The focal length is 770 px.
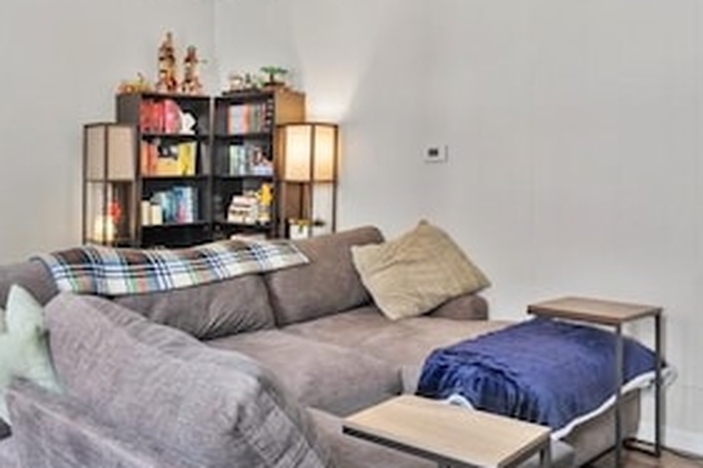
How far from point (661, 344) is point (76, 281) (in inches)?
106

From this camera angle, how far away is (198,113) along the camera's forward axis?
215 inches

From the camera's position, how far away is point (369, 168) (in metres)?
5.03

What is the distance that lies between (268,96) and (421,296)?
72.0 inches

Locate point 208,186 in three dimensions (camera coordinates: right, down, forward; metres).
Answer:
(-1.04, -0.34, 5.46)

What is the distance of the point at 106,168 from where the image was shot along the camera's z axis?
4.84m

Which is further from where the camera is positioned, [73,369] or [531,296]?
[531,296]

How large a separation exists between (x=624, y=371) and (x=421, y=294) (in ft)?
3.31

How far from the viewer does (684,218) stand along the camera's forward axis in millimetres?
3906

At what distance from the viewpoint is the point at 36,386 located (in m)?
1.92

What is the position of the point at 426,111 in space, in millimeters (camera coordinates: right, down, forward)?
(406, -729, 4707)

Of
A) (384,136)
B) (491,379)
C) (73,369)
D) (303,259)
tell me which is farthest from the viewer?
(384,136)

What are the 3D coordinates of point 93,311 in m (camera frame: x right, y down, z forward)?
(-0.66, 0.20, 1.88)

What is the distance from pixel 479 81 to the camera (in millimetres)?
4489

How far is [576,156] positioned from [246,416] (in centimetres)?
309

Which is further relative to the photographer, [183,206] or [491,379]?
[183,206]

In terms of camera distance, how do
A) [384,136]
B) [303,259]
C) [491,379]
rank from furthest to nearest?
[384,136], [303,259], [491,379]

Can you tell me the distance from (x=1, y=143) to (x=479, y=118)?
2.85 metres

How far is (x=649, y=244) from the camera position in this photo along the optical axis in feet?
13.1

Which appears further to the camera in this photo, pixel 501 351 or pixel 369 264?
pixel 369 264

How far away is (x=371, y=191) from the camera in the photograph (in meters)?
5.02

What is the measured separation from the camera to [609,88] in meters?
4.07

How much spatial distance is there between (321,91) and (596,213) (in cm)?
196
